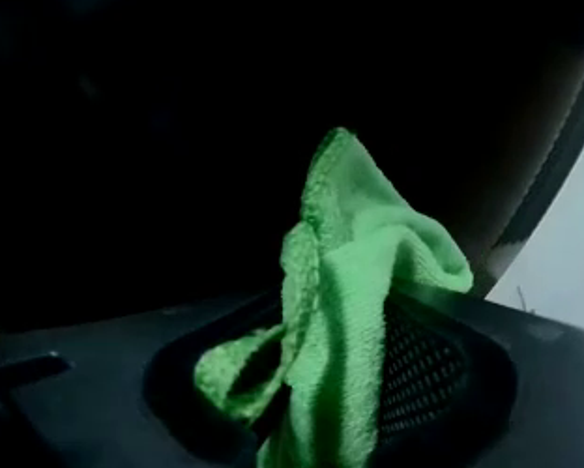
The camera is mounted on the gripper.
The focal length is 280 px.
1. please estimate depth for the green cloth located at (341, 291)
The depth is 91 millimeters.
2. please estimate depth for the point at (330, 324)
The depth is 92 millimeters.
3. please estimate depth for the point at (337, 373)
The depth is 90 millimeters.
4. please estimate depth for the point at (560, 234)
The depth is 433 millimeters.
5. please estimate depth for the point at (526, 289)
The depth is 499 millimeters.
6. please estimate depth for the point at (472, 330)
The depth is 61 millimeters.
